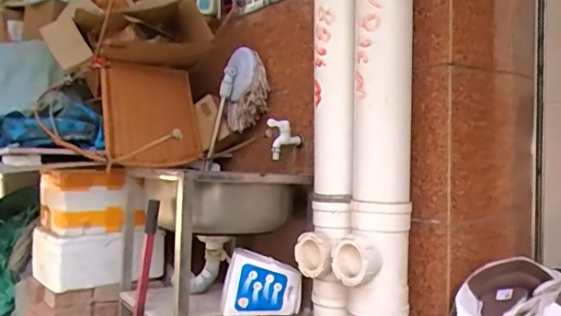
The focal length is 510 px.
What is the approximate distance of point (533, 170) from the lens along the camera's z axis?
1.08 metres

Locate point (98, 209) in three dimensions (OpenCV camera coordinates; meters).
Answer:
(-0.521, 0.149, 1.475)

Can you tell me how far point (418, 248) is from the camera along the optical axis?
3.371 feet

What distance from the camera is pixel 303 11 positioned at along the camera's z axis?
52.63 inches

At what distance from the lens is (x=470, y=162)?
1003 mm

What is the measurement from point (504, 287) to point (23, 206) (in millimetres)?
1499

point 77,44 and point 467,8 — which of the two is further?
point 77,44

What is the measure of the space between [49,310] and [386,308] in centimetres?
97.0

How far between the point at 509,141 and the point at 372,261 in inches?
16.87

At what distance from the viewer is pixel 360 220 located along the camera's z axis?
3.247 feet

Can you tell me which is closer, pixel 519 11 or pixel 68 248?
pixel 519 11

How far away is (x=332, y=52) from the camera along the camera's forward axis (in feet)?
3.56

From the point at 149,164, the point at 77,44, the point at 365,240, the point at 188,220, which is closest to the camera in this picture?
the point at 365,240

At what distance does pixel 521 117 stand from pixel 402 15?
372mm

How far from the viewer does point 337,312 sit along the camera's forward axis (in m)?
1.07

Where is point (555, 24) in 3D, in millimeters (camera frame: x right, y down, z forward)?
(598, -291, 1117)

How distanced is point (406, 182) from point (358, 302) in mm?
253

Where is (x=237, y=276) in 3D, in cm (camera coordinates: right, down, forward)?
(-9.5, 26.4, 114.9)

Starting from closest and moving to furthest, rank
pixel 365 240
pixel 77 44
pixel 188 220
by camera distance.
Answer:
pixel 365 240, pixel 188 220, pixel 77 44

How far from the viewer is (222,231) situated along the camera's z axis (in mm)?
1161

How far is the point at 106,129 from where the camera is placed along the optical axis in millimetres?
1400

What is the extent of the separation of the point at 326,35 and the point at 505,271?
0.58 meters

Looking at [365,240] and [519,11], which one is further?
[519,11]
